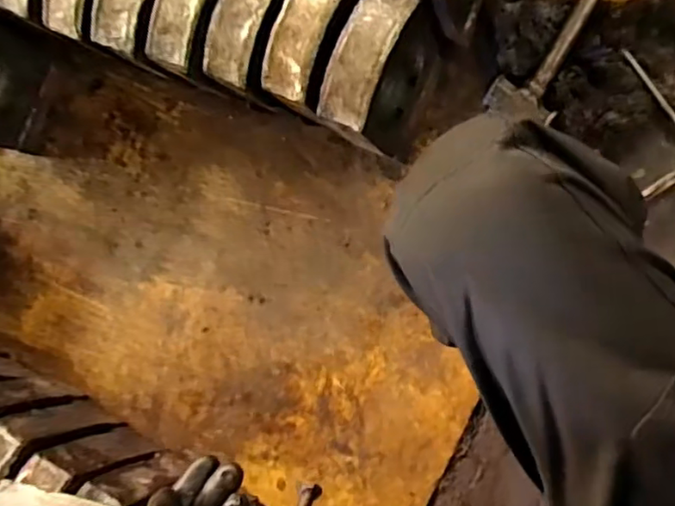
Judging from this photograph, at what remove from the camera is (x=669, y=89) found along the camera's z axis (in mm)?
708

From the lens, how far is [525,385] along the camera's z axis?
32.1 centimetres

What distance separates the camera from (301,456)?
2.785 ft

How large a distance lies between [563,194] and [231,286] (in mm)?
663

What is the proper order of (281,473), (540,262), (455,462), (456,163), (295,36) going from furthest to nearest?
1. (281,473)
2. (455,462)
3. (295,36)
4. (456,163)
5. (540,262)

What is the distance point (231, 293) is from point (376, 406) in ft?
0.87

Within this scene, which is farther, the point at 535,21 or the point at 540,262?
the point at 535,21

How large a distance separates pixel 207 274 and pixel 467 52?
48.0 cm

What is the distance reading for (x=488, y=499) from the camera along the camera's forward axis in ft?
2.50

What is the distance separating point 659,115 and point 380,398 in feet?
1.72

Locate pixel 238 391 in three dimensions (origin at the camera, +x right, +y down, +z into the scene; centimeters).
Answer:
(-13.7, 20.1, 91.2)

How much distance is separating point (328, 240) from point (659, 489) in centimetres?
59.0

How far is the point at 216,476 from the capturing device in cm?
50.4

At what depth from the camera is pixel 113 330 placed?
952 millimetres

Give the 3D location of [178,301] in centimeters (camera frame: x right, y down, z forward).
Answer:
(-22.1, 7.0, 91.7)

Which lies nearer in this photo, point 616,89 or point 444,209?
point 444,209

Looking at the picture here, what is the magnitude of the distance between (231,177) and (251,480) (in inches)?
16.90

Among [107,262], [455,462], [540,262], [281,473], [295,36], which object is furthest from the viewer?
[107,262]

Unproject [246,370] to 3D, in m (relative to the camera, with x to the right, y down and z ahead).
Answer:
(-0.126, 0.172, 0.912)

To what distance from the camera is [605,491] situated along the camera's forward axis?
0.33 m

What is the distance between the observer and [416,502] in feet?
2.58

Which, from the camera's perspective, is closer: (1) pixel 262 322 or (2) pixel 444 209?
(2) pixel 444 209

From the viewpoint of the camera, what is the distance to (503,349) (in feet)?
1.04
